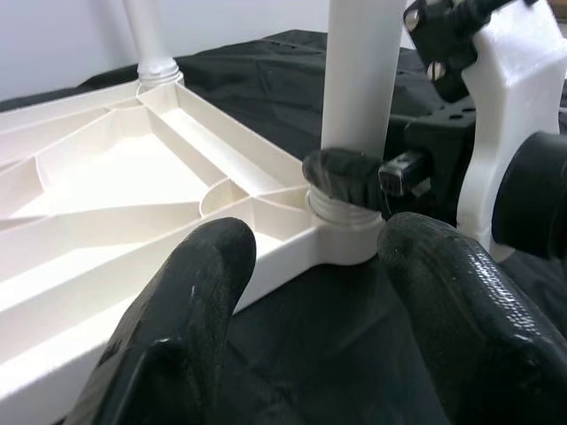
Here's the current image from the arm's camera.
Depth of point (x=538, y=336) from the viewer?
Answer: 5.3 cm.
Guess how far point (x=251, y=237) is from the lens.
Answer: 9.3 cm.
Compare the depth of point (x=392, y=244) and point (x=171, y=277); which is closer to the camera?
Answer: Point (x=171, y=277).
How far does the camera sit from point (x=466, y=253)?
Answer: 6.8 cm.
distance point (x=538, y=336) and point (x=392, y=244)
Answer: 4.1 cm.
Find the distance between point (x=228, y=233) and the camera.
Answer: 8.3 cm.
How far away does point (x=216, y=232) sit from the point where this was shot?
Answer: 8.3 cm.
